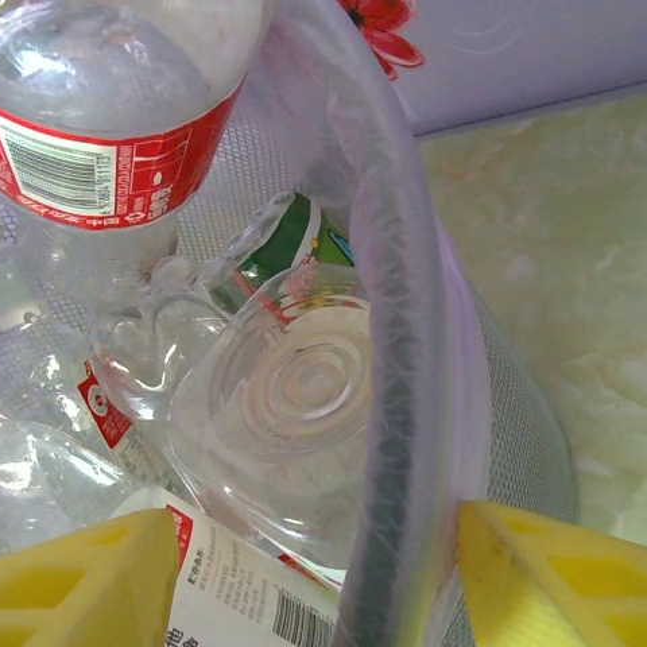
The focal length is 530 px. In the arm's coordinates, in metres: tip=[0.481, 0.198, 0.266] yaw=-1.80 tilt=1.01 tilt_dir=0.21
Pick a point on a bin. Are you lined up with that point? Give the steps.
Bin: pixel (390, 270)
Spot straight below the gripper: (576, 553)
Error right in the picture ≈ 0.022 m, after correcting for the viewing angle (in raw pixels, the point is left of the landing spot)
Error up in the picture ≈ 0.040 m
Picture right, in the arm's axes = (cos(yaw), sin(yaw)) = (cos(-1.80), sin(-1.80)) = (-0.227, -0.974)
Picture up, in the arm's axes = (-sin(yaw), cos(yaw)) = (0.974, -0.227)
Move = error right × picture right + error up × picture up = 0.022 × (-0.227, -0.974) + 0.040 × (0.974, -0.227) = (0.034, -0.031) m
Goal = tip + move = (0.481, 0.198) + (0.034, -0.031) = (0.515, 0.167) m
Length of the move = √(0.034² + (-0.031)²) = 0.046 m
Lined up (within 0.02 m)? 0.046 ≥ 0.02, so no
